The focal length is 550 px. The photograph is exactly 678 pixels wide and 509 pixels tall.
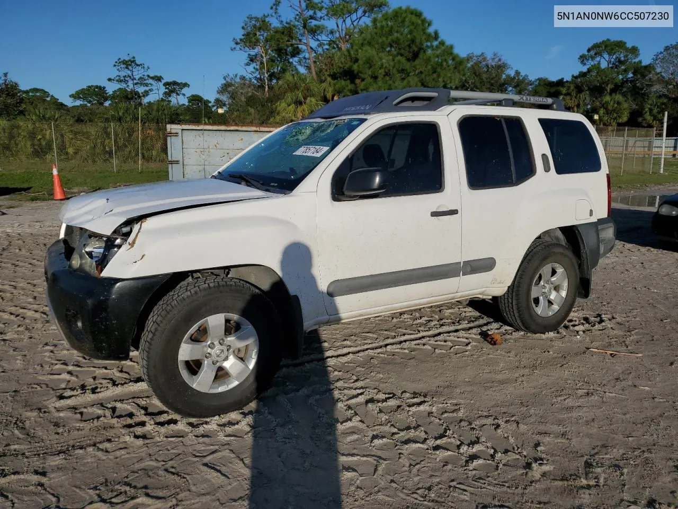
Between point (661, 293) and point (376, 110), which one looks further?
point (661, 293)

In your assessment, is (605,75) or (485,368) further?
(605,75)

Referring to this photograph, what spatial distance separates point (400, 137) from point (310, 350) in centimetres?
184

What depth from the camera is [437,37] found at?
88.8ft

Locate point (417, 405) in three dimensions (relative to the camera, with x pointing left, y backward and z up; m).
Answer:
(-0.51, -3.65, -0.99)

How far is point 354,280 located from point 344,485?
143 cm

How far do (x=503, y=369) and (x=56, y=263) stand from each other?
328cm

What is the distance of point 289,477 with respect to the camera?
287cm

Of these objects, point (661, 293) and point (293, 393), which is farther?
point (661, 293)

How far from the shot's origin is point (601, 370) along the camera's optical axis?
14.0 feet

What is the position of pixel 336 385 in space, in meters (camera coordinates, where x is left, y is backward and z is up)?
(0.02, -3.90, -0.92)

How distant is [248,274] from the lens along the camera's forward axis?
3.63 m

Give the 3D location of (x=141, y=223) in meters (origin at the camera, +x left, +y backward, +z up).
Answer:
(1.11, -3.12, 0.17)

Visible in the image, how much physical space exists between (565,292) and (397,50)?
24.1 meters

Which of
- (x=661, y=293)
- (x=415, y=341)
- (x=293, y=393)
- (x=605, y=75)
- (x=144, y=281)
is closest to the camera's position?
(x=144, y=281)

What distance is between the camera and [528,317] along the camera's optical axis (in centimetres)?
482

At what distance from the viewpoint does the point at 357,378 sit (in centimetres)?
404

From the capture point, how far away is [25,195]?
1483cm

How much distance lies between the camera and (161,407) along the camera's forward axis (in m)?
3.58

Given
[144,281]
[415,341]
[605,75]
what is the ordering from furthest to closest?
[605,75] > [415,341] > [144,281]

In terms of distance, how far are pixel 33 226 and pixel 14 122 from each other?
1442 cm

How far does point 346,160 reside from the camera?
3.82 m

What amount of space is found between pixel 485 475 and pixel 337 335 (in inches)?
85.2
